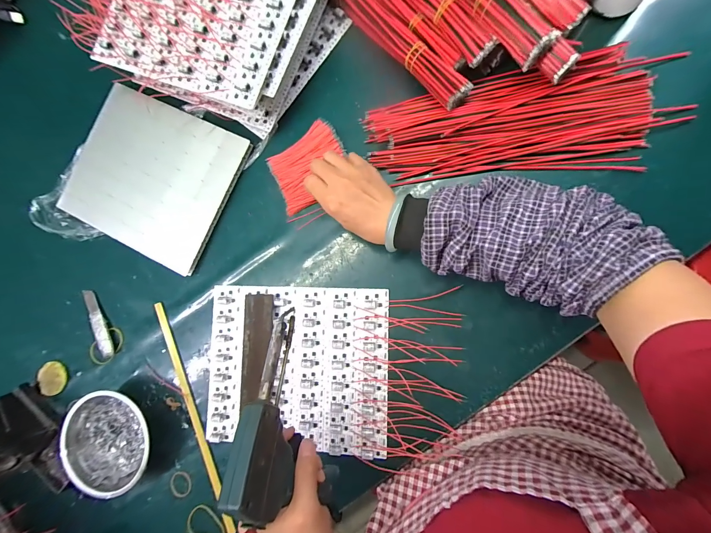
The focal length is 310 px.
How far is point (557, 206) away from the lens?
282 millimetres

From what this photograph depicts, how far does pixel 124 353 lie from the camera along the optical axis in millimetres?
463

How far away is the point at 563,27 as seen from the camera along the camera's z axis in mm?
344

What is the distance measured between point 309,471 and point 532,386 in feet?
0.986

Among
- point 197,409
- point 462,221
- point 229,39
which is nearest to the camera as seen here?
point 462,221

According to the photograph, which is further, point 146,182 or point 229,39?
point 146,182

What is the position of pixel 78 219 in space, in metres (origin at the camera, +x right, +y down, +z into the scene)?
(-0.398, -0.068, 0.448)

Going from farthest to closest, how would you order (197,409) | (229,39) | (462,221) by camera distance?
1. (197,409)
2. (229,39)
3. (462,221)

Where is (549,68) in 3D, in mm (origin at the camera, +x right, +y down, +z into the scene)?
(214, -218, 343)

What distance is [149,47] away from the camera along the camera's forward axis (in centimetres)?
38.2

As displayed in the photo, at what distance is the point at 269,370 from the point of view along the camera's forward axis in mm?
315

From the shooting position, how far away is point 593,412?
1.324 ft

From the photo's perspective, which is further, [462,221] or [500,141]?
[500,141]

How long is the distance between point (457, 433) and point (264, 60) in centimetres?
51.6

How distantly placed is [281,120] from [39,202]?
0.372 m

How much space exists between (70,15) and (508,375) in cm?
71.7

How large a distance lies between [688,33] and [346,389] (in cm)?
59.8

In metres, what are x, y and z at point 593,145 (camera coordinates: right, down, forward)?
(0.279, -0.141, 0.365)

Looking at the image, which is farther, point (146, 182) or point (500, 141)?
point (146, 182)

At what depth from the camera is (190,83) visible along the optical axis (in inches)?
14.71

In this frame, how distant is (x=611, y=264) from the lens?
0.251m

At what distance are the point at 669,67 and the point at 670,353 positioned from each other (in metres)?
0.369

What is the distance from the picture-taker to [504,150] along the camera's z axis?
38.3cm
